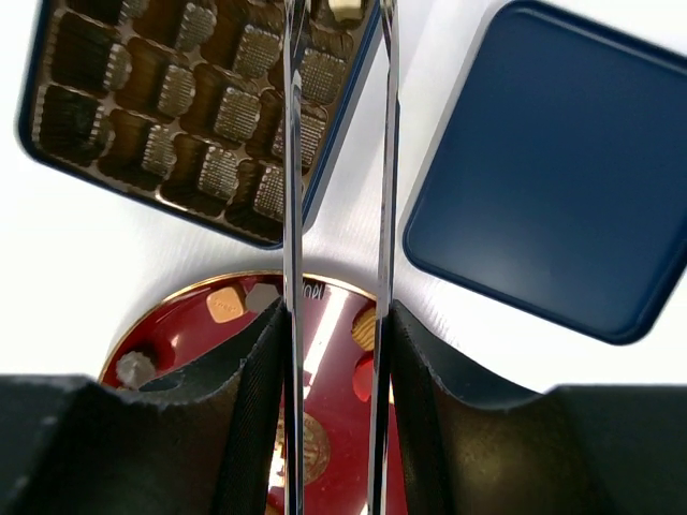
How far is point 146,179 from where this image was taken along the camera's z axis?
27.9cm

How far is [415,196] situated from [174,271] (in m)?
0.189

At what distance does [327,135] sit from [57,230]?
233mm

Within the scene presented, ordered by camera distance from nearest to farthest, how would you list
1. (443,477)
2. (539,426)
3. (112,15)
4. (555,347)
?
(539,426) → (443,477) → (112,15) → (555,347)

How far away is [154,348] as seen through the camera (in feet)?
1.054

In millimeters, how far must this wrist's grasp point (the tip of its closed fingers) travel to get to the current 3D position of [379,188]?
163

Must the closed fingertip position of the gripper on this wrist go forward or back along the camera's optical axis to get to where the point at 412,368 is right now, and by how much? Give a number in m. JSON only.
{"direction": "back", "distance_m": 0.058}

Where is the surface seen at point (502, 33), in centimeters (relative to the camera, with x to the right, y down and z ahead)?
(10.2, -14.4, 26.9)

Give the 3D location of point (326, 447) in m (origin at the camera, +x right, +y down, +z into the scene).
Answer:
(-0.014, 0.151, 0.332)

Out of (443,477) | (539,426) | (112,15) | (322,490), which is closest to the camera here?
(539,426)

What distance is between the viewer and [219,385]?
7.3cm

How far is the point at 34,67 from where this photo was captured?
245 millimetres

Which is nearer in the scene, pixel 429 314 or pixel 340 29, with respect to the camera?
pixel 340 29

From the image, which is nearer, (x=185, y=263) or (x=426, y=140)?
(x=426, y=140)

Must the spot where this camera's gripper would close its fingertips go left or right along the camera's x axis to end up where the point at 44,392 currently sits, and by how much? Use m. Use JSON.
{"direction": "left", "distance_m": 0.021}

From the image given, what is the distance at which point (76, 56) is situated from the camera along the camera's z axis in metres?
0.262

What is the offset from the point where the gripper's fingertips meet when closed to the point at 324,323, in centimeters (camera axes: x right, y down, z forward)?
(-1.2, 3.1, 16.2)

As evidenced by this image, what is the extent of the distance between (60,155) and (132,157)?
0.136ft

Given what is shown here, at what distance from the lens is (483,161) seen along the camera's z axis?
0.285 meters

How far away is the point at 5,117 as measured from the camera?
0.308 metres

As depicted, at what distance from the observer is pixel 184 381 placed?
75 mm

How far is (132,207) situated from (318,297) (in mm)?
155

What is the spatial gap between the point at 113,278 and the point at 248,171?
0.147 m

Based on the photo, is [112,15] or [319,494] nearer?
[112,15]

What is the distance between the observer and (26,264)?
328 millimetres

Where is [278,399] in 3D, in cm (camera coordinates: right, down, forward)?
(-1.8, 3.8, 11.3)

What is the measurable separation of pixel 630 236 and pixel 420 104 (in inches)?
6.77
